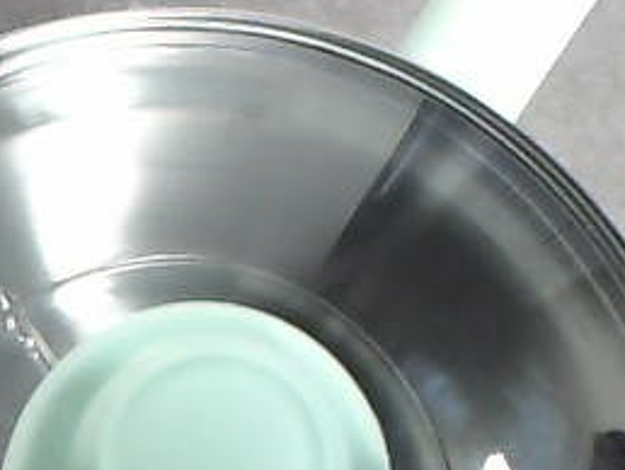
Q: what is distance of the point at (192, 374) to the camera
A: 12.1 centimeters
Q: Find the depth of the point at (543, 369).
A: 17.2 centimeters
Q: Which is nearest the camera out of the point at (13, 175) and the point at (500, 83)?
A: The point at (13, 175)
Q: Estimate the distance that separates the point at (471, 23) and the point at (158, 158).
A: 7.3 centimeters
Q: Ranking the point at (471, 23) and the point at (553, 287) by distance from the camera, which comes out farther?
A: The point at (471, 23)
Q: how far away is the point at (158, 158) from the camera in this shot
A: 17.8 centimeters
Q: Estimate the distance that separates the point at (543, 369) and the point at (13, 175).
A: 8.8 centimeters
